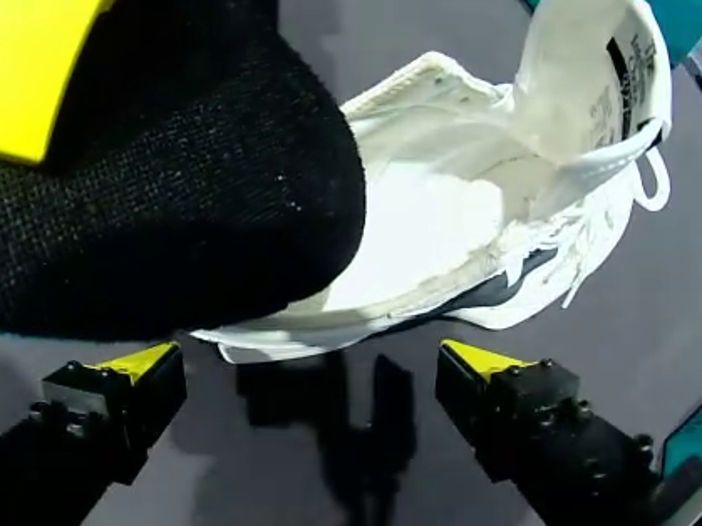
Q: From this vantage point, how far off is the insole near (71,156)? Answer in a sentence.
A: The insole near (71,156) sits about 3.6 centimeters away.
Q: Can you tell how far point (545,417) is from the camera? Tell me briefly.
A: Maybe 6.5 centimeters.
Q: Which one is more distant from the lens: point (367,114) or point (347,402)? Tell me briefly.
A: Point (347,402).
Q: How far back from the lens is point (424,49)? Tell me briefly.
A: Approximately 25.6 centimeters.
